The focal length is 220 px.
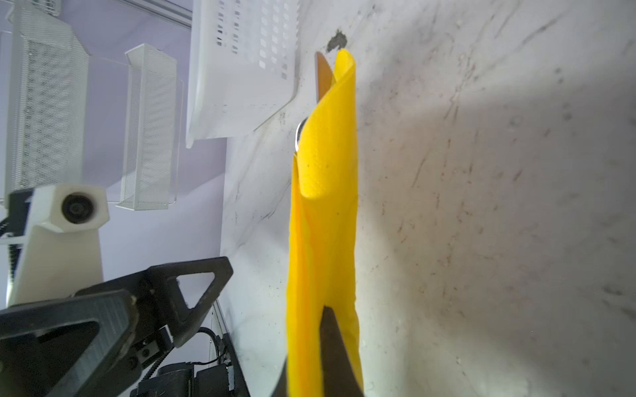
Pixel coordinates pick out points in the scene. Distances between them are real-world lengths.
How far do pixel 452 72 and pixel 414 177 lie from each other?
0.053 metres

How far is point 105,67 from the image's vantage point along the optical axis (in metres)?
0.529

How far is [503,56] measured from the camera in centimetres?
9.6

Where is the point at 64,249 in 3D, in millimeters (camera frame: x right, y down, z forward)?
(-172, 37, 154)

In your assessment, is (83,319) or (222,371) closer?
(83,319)

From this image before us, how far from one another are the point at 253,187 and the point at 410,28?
1.065 ft

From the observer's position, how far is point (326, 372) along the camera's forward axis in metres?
0.063

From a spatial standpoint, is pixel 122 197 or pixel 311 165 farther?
pixel 122 197

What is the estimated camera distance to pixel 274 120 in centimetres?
32.4

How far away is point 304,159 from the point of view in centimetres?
8.6

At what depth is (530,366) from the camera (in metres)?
0.084

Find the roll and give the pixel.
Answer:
[323, 206]

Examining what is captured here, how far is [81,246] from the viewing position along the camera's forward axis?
0.163 metres

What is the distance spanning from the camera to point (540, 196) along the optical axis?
3.30 inches

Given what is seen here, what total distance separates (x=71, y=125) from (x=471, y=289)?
703mm

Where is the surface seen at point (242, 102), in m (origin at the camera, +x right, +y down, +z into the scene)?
(-0.075, -0.088, 0.233)

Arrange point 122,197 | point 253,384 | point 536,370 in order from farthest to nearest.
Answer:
point 122,197, point 253,384, point 536,370
